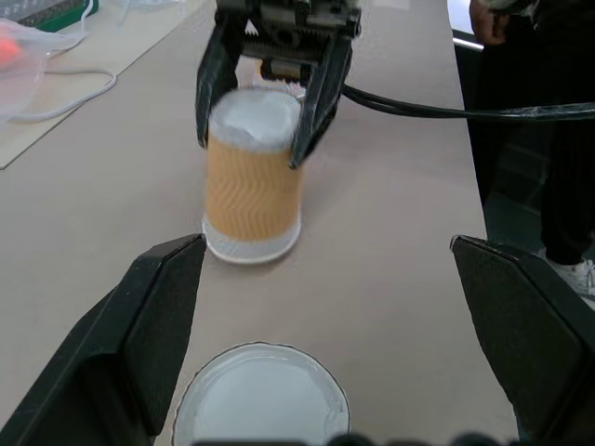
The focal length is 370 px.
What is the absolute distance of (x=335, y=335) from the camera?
8.67 inches

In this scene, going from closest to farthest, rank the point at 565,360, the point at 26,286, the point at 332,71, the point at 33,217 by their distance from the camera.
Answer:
the point at 565,360 < the point at 332,71 < the point at 26,286 < the point at 33,217

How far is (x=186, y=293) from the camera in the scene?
86 millimetres

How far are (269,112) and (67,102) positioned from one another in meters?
0.301

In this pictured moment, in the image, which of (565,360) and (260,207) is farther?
(260,207)

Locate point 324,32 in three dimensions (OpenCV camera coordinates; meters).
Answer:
(0.015, -0.102, 0.193)

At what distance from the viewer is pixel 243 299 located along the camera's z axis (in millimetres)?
234

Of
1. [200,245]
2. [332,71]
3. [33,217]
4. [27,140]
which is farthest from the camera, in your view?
[27,140]

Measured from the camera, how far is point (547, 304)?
6.5cm

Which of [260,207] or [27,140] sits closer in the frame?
[260,207]

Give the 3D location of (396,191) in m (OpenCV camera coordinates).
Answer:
(0.084, -0.027, 0.311)

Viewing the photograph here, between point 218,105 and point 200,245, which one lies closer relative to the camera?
point 200,245

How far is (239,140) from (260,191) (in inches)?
1.33

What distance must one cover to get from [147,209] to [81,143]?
11.9cm

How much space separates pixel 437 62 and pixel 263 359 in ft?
1.625

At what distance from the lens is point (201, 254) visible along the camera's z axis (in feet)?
0.322

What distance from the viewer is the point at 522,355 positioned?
0.234 feet

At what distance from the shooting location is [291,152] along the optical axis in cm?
19.5

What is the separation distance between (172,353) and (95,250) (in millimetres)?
213

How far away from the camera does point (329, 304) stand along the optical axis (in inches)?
9.24

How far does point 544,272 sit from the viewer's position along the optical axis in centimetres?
7.2

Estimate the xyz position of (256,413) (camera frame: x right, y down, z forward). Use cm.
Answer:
(-1.3, 6.0, 11.5)
